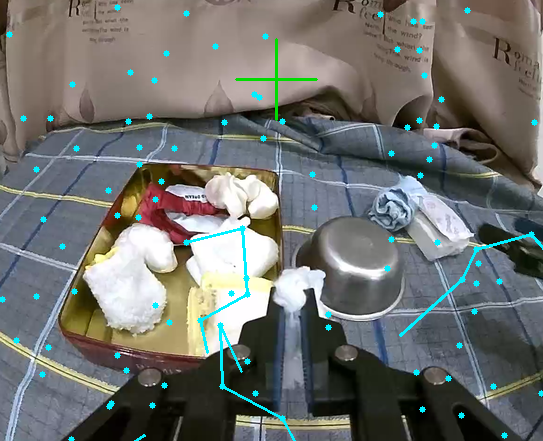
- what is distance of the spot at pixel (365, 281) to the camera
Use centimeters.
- 25.0 cm.
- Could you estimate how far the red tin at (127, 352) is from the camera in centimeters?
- Estimated at 16.6 cm.
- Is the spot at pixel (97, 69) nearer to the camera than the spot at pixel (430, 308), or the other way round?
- The nearer one is the spot at pixel (430, 308).
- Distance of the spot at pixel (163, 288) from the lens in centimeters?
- Its depth is about 23.9 cm.
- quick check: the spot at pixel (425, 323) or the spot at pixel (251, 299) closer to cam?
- The spot at pixel (251, 299) is closer to the camera.
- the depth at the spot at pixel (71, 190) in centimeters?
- Around 35.4 cm.
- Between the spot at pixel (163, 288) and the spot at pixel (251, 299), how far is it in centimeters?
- They're about 8.5 cm apart.
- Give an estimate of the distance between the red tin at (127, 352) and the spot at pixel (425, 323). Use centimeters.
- About 26.9 cm, straight-line.
